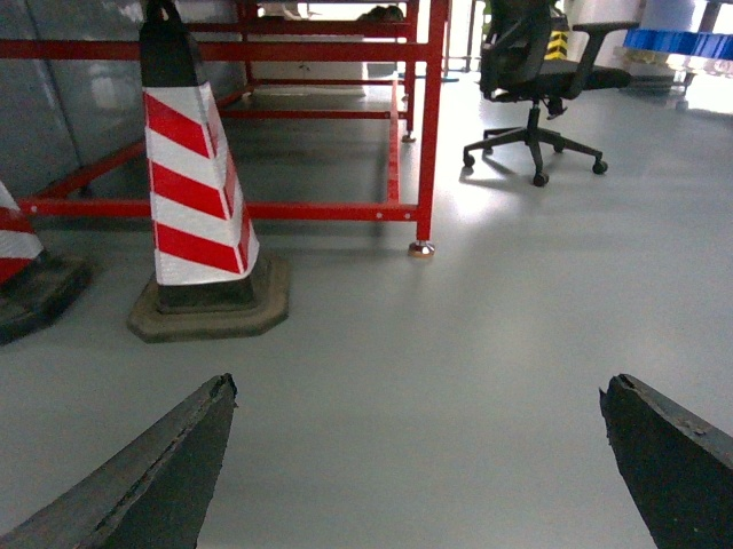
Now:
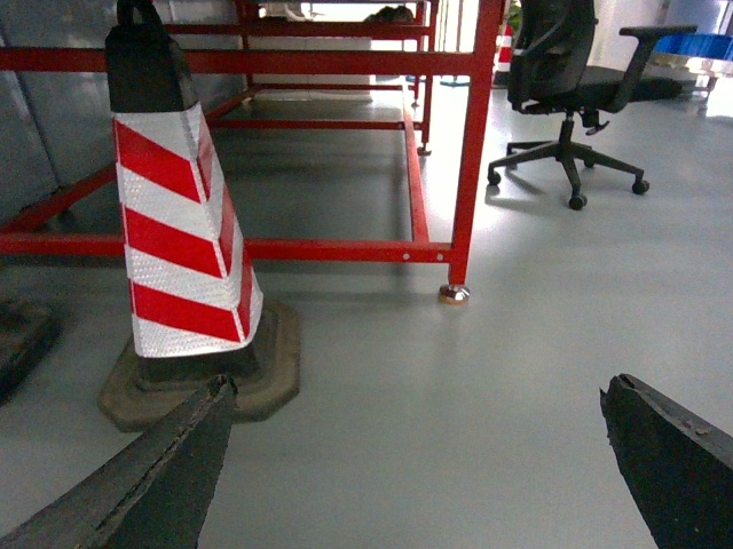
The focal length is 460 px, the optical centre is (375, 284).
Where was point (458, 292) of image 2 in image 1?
[425, 247]
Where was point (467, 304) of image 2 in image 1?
[433, 257]
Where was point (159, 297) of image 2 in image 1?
[177, 235]
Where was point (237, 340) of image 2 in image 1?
[238, 272]
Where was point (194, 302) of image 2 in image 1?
[203, 239]
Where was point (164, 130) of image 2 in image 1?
[182, 101]
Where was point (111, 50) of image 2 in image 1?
[144, 40]
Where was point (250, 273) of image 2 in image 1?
[248, 223]
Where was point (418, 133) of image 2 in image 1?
[403, 122]
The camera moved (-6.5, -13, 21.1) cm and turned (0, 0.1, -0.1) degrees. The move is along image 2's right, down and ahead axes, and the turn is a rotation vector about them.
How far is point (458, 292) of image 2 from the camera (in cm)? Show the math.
In image 1: (425, 247)
Lens distortion: small
With the camera's turn undone = (425, 247) rotated by (0, -0.1, 0.1) degrees = (424, 247)
Shift in y = 247 − 292 = -45 px
Pixels from centre = 247 − 284 = -37 px
Depth = (focal length × move down − pixels from centre × move ahead) / shift = (460 × (-13) − (-37) × 21.1) / (-45) = (-5980 − (-780.7)) / (-45) = -5199.3 / (-45) = 115.5 cm
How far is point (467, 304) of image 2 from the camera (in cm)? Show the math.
In image 1: (433, 257)
Lens distortion: small
With the camera's turn undone = (433, 257) rotated by (0, -0.1, 0.1) degrees = (432, 257)
Shift in y = 257 − 304 = -47 px
Pixels from centre = 257 − 284 = -27 px
Depth = (focal length × move down − pixels from centre × move ahead) / shift = (460 × (-13) − (-27) × 21.1) / (-47) = (-5980 − (-569.7)) / (-47) = -5410.3 / (-47) = 115.1 cm
